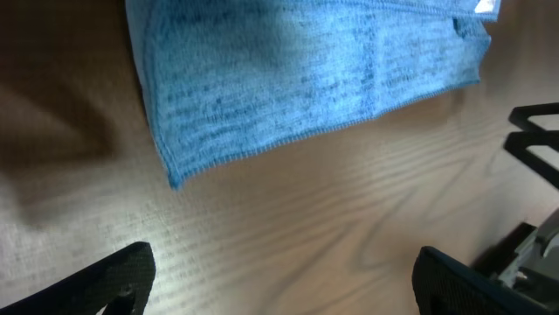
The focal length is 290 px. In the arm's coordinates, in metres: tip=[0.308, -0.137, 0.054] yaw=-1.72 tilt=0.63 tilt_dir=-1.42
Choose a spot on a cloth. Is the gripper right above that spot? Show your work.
Cloth: pixel (266, 73)
Where the gripper would land: (206, 193)
Gap right in the image ~ 0.033 m
Gap up in the image ~ 0.059 m
Image right, in the arm's axes = (cos(yaw), sin(yaw)) = (cos(-1.72), sin(-1.72)) = (-0.149, -0.989)
Image up, in the arm's axes = (-sin(yaw), cos(yaw)) = (0.989, -0.149)
Move = gap right * image right + gap up * image up = 0.033 * (-0.149, -0.989) + 0.059 * (0.989, -0.149) = (0.053, -0.041) m
New position = tip + move = (0.308, -0.137) + (0.053, -0.041) = (0.361, -0.178) m
Length of the move = sqrt(0.053**2 + (-0.041)**2) = 0.067 m
Lined up (within 0.02 m)? 0.067 >= 0.02, so no
